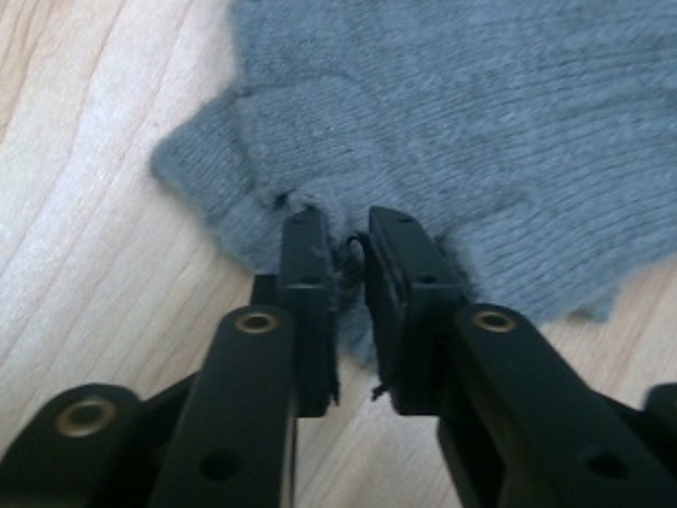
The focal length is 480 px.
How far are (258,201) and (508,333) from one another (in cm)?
5.8

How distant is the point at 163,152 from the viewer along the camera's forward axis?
116mm

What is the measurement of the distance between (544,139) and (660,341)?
64 millimetres

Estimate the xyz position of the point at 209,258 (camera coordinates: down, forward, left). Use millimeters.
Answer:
(1, 116, 32)

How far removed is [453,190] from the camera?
4.43 inches

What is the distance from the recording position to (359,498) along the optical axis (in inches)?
4.45

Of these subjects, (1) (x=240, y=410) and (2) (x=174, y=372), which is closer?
(1) (x=240, y=410)

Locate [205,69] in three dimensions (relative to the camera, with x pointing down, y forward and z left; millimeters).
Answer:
(-48, 123, 35)

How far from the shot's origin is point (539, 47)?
0.406 feet

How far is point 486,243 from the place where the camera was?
0.108 meters

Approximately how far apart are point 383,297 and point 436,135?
0.152ft

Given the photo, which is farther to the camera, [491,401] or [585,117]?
[585,117]

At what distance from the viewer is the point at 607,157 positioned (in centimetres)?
12.1

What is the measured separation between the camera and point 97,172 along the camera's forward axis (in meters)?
0.115

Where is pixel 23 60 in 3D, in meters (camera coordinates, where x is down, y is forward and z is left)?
(-0.049, 0.116, 0.080)

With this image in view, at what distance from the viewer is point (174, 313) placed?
0.113 metres

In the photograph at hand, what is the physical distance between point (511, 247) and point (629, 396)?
0.057 metres

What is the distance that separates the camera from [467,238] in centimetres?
10.7

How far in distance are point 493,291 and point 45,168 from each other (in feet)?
0.360

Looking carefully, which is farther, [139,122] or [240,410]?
[139,122]

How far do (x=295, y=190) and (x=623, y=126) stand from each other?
8.6 cm
